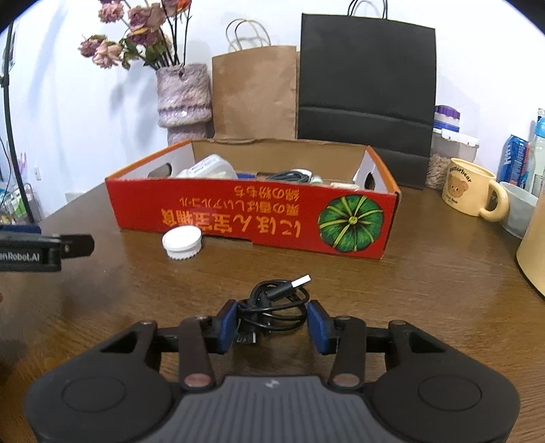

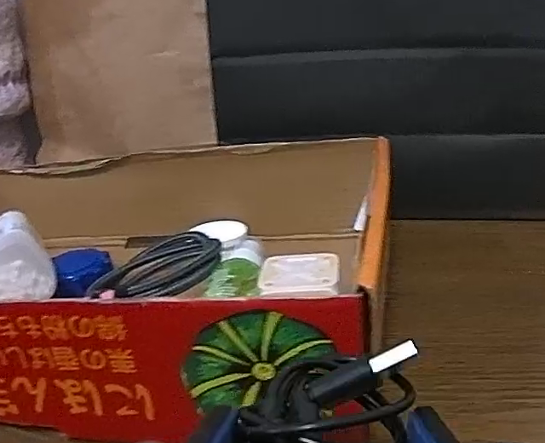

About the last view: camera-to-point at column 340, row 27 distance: 44 centimeters
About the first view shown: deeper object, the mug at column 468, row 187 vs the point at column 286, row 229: The mug at column 468, row 187
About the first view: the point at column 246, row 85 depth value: 46 centimeters
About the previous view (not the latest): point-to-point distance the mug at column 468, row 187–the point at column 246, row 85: 48 centimeters
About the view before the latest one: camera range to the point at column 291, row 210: 23 centimeters
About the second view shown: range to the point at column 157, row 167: 45 centimeters
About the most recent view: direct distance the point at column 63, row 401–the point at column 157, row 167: 23 centimeters
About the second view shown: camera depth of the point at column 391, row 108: 45 centimeters
